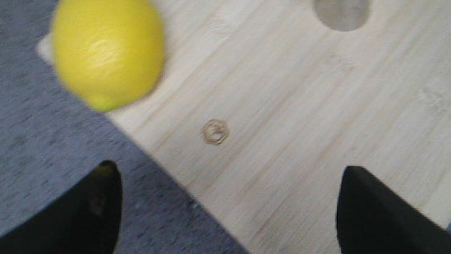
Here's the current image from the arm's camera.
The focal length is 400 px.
Q: Where is the small hexagonal logo left-right relative to the gripper fingers, and how far?
A: Left 10 mm
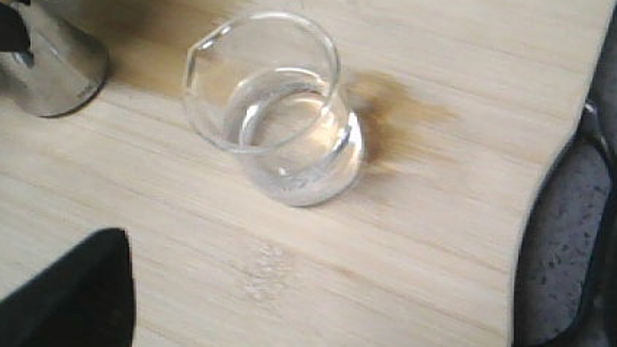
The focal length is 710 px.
Q: Where is the black loop handle at (591, 225) left-right relative to the gripper fingers, and how far?
A: Right 78 mm
